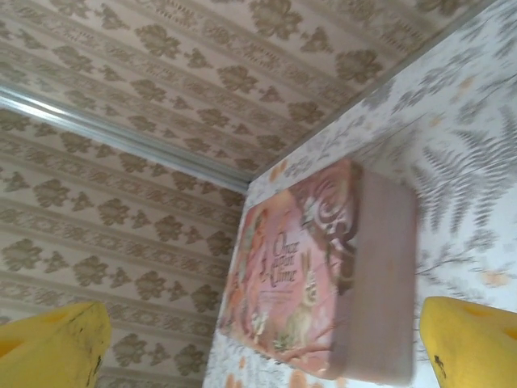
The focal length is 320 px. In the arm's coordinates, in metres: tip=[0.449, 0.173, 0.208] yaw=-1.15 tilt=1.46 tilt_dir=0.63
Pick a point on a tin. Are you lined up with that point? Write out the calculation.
Tin: at (307, 275)
Going straight down, the gripper lands: right of the image
Offset right in the image: about -0.106 m
Offset up in the image: about 0.119 m
Image right, in the arm's axes = (cos(yaw), sin(yaw)) = (cos(-1.15), sin(-1.15)) = (0.408, -0.913)
Image up, in the arm's axes = (-sin(yaw), cos(yaw)) = (0.913, 0.408)
Move = offset right * image right + offset up * image up = -0.106 * (0.408, -0.913) + 0.119 * (0.913, 0.408) = (0.065, 0.145) m
Goal = tip + move = (0.449, 0.173) + (0.065, 0.145) = (0.514, 0.318) m
Distance to move = sqrt(0.065^2 + 0.145^2) = 0.159 m
Lined up (within 0.02 m)? 0.159 >= 0.02, so no
